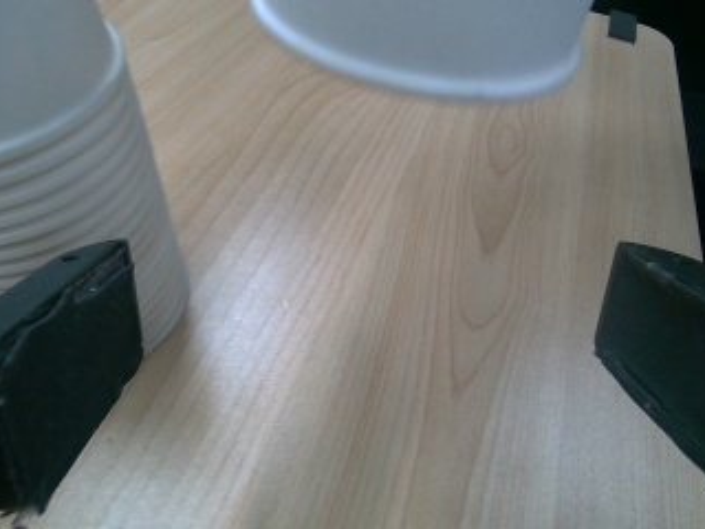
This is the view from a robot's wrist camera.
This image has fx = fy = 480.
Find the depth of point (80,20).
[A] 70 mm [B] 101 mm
B
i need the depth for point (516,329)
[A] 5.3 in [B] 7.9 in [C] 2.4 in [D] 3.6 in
B
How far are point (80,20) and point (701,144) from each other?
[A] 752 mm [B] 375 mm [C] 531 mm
B
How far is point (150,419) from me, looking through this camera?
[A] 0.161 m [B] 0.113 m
A
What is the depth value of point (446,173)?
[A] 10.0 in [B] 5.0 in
A
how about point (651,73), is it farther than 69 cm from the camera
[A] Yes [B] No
B
